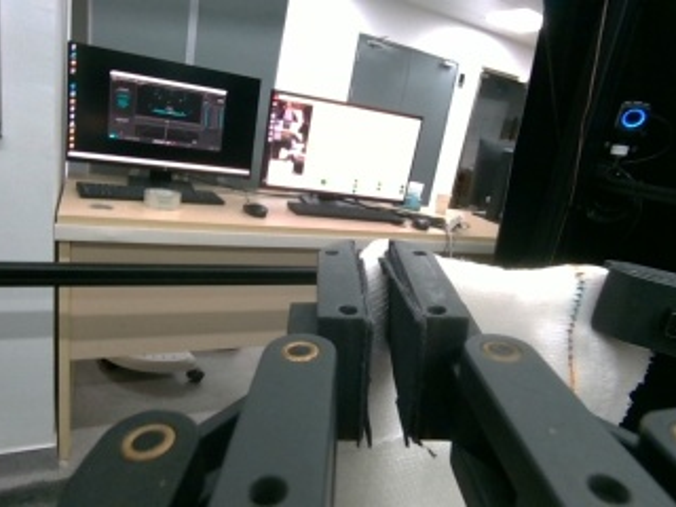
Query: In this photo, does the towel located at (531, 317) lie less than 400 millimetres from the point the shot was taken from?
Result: Yes
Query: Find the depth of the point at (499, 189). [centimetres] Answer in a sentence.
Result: Relative to the camera, the point at (499, 189) sits at a depth of 228.2 centimetres.
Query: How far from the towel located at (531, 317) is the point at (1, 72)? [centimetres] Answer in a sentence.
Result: The point at (1, 72) and the towel located at (531, 317) sit about 117.3 centimetres from each other.
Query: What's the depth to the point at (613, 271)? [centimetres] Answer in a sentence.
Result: The point at (613, 271) has a depth from the camera of 16.0 centimetres.
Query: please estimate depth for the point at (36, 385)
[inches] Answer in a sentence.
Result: Along the camera's viewing axis, the point at (36, 385) is 46.4 inches out.
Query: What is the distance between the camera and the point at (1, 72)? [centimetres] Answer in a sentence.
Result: From the lens, the point at (1, 72) is about 93.8 centimetres away.
